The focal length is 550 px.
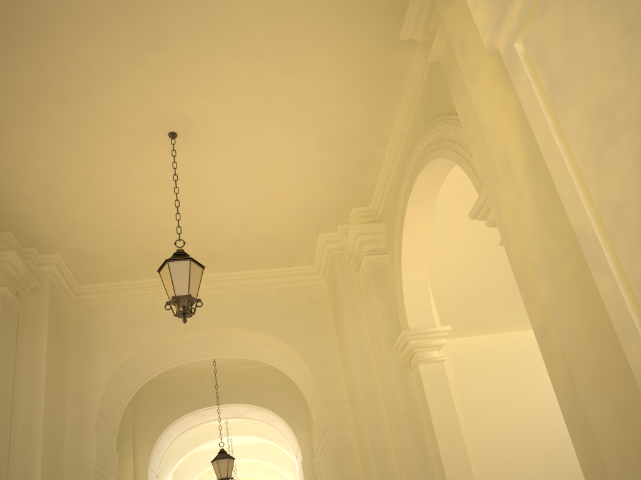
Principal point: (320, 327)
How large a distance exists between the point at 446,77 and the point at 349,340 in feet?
14.6

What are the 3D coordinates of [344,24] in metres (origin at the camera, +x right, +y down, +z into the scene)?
(0.25, -3.13, 5.66)

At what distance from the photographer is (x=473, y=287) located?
12198 mm

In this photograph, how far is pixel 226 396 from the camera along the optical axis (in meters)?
13.6

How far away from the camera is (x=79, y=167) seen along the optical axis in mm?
6882

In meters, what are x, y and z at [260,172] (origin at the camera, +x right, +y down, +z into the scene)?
(-0.82, -2.13, 7.50)

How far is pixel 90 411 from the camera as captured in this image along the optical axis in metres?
8.67

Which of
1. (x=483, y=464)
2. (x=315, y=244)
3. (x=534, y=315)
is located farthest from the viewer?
(x=483, y=464)

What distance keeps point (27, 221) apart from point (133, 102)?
273cm

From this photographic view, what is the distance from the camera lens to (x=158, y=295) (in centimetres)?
960

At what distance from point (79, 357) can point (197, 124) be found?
4.57 meters

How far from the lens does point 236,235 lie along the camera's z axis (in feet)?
28.7

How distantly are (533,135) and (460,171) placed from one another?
5.49 meters

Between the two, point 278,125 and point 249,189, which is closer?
point 278,125

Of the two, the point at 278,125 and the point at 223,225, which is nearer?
the point at 278,125

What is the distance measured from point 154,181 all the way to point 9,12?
2.58 m

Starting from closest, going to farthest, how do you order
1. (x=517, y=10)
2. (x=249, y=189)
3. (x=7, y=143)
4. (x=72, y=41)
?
1. (x=517, y=10)
2. (x=72, y=41)
3. (x=7, y=143)
4. (x=249, y=189)

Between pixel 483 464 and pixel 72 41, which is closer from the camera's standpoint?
pixel 72 41

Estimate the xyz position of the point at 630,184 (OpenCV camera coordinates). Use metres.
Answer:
(1.01, -0.47, 1.80)

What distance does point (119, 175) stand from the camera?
7.12 m

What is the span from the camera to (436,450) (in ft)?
22.6

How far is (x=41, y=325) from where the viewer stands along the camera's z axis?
26.7 ft

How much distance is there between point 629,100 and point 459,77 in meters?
3.25
